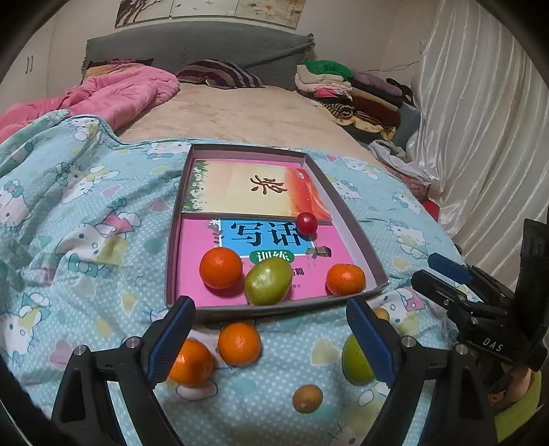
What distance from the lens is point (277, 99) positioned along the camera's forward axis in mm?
992

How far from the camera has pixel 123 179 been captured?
10.42 inches

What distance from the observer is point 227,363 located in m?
0.153

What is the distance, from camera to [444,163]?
1.129 meters

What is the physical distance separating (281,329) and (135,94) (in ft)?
2.618

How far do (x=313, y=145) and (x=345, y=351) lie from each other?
1.753ft

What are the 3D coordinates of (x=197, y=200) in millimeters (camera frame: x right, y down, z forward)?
(-98, -52, 260)

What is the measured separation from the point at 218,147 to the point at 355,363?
0.384 meters

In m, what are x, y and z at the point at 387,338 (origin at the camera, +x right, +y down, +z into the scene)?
(0.048, 0.041, 0.072)

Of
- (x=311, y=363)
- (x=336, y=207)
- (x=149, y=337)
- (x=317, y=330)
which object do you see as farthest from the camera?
(x=336, y=207)

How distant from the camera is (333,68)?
47.03 inches

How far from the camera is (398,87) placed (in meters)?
1.290

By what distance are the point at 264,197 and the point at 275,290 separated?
0.159 meters

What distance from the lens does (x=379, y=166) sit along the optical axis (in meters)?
0.591

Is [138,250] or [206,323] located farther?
[138,250]

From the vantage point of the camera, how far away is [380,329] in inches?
3.12

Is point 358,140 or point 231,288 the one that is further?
point 358,140
